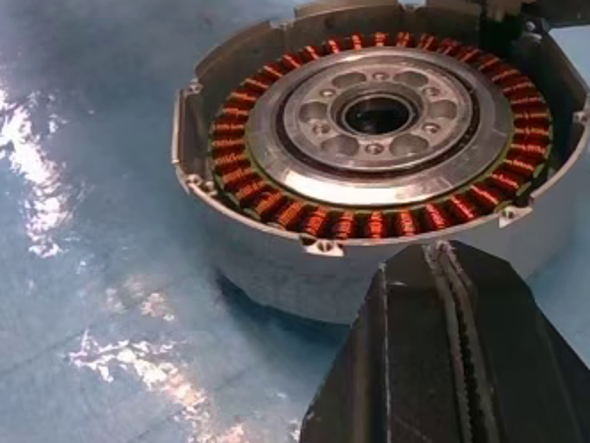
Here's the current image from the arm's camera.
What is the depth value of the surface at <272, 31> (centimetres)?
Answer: It's roughly 19.0 centimetres from the lens.
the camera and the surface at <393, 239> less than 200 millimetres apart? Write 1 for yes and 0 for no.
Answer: 1
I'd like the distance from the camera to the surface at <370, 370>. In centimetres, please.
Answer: The depth is 7.3 centimetres.
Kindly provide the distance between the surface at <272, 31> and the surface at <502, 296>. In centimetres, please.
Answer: 12.9 centimetres
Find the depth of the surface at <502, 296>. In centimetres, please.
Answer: Its depth is about 8.0 centimetres.
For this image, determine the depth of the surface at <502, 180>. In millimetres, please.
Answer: Close to 145 millimetres.
